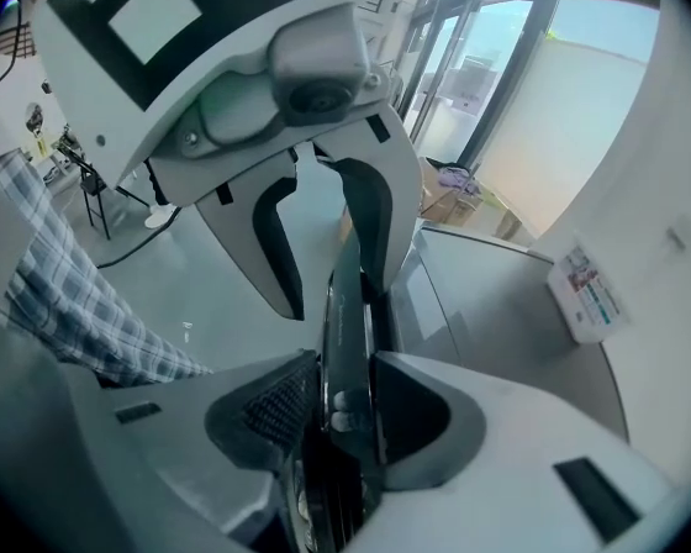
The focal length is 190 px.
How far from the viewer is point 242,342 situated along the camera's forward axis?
892 millimetres

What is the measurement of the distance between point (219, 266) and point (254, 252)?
1.249 meters

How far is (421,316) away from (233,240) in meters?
0.137

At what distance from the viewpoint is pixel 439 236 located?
0.207m

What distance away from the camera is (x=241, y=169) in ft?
0.286

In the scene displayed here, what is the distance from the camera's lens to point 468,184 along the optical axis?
2.821 feet

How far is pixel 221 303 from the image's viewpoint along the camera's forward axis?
3.181ft

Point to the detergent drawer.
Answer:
(347, 314)

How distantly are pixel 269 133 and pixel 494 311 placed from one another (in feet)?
0.738

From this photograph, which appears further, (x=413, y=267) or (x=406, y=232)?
(x=413, y=267)

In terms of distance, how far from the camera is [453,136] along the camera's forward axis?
52.51 inches

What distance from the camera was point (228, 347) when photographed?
2.808 feet

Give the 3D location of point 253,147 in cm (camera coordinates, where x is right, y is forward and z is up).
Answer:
(-5.0, 8.1, 6.9)

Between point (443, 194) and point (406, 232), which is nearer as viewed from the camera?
point (406, 232)

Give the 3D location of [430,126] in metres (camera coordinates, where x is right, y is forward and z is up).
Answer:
(0.946, 1.612, 1.676)

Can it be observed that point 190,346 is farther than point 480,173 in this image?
No

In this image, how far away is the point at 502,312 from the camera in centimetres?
15.3

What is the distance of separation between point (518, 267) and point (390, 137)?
28.3 cm
